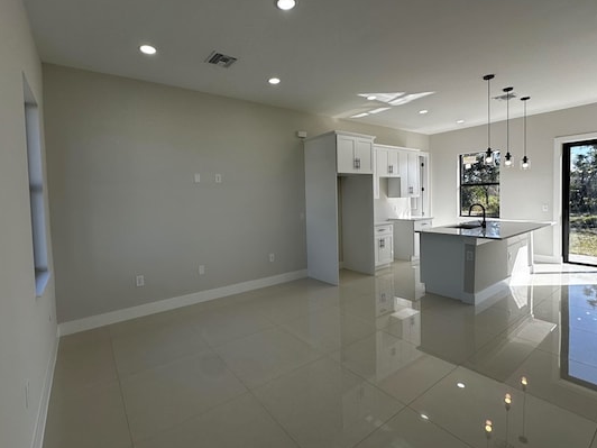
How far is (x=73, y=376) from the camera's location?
2.39 metres

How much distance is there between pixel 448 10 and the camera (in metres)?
2.39

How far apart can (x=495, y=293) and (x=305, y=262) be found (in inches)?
110

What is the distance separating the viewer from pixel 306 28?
2.54 meters

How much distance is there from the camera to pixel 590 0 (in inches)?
94.3

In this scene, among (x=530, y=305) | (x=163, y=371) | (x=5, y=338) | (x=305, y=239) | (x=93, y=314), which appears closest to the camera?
(x=5, y=338)

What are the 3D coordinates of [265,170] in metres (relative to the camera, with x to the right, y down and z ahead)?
(-0.55, -0.88, 4.61)

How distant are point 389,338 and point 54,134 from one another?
407 cm

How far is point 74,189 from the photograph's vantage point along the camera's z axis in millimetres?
3045

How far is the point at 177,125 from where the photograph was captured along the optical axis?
371 centimetres

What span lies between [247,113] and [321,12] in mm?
2266

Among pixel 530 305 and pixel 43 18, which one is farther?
pixel 530 305

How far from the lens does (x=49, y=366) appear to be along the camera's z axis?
2.37 meters

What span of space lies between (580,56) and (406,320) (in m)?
3.58

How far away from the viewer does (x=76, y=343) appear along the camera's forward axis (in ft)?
9.67

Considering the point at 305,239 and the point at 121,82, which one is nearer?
the point at 121,82

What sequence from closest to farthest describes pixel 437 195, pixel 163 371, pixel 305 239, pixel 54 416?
1. pixel 54 416
2. pixel 163 371
3. pixel 305 239
4. pixel 437 195

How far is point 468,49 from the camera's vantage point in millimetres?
3101

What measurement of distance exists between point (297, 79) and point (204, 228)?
235 cm

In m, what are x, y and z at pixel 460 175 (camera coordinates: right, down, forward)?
(3.82, -1.19, 7.19)

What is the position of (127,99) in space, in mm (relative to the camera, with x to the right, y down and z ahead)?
(-2072, -1509, 3314)

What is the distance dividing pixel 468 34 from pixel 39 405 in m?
4.52
